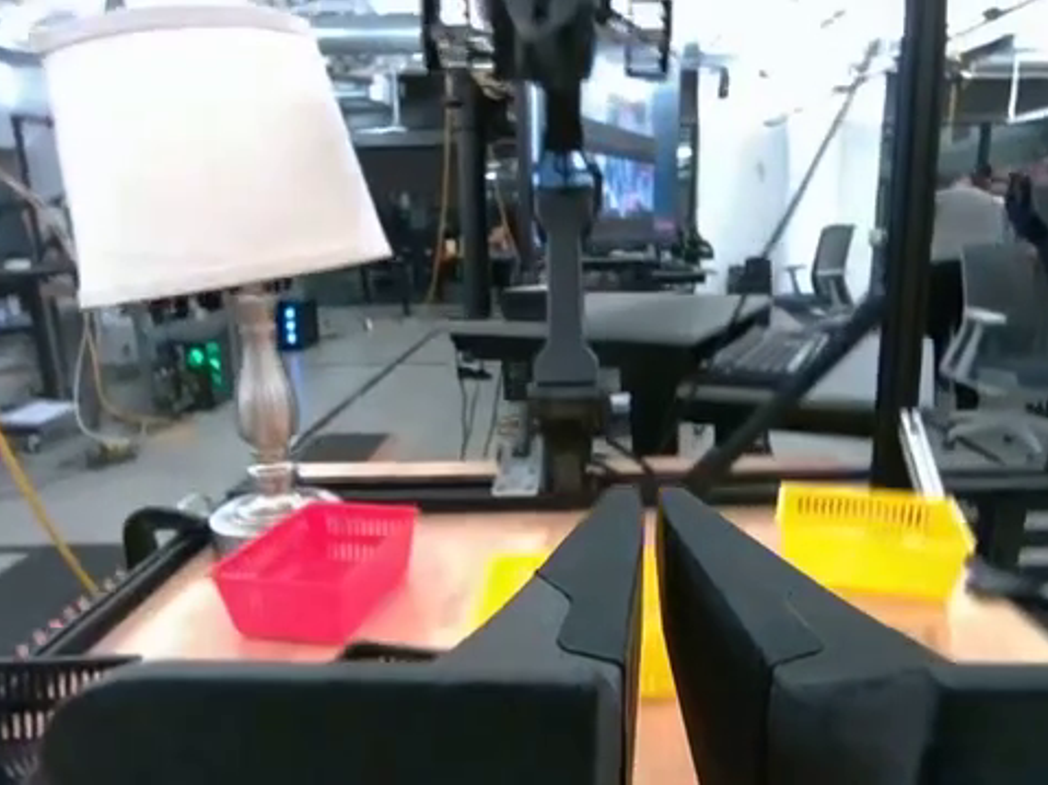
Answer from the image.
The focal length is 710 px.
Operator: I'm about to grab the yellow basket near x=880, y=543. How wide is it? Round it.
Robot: approx. 15 cm
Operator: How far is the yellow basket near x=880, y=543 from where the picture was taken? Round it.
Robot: approx. 57 cm
